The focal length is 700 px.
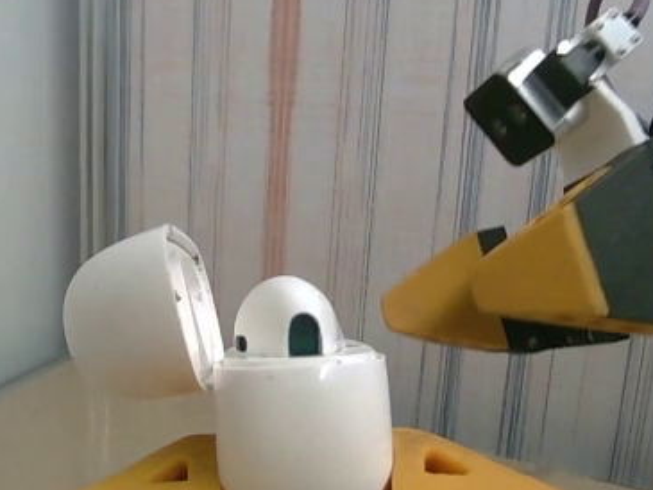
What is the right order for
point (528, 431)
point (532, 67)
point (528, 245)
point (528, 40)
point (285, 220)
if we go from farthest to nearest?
point (285, 220), point (528, 431), point (528, 40), point (532, 67), point (528, 245)

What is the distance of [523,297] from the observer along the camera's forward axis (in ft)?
0.733

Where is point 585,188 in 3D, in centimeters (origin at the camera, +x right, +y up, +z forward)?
(8.1, 1.8, 22.1)

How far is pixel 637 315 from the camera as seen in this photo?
215mm

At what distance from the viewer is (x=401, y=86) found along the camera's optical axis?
76.2 cm

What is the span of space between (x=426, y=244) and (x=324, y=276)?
130mm

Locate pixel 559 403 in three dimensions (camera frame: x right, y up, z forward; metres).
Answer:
(0.249, -0.169, 0.766)

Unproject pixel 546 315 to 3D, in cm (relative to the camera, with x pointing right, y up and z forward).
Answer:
(6.8, -2.2, 22.1)

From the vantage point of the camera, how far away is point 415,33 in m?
0.746

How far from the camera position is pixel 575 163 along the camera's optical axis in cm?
31.0

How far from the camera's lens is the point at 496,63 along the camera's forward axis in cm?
72.4

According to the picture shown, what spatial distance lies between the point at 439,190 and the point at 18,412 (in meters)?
0.512

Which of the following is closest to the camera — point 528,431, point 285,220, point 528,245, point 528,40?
point 528,245

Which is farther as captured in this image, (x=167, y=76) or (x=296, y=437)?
(x=167, y=76)

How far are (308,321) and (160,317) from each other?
0.056ft

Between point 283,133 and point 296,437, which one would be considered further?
point 283,133

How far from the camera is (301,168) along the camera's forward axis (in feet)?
2.694

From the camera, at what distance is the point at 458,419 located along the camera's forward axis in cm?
80.8

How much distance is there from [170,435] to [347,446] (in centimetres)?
68.5

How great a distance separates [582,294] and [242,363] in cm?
16.3

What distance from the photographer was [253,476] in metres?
0.073

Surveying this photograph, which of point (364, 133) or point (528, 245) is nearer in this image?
point (528, 245)

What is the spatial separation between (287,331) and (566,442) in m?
0.766
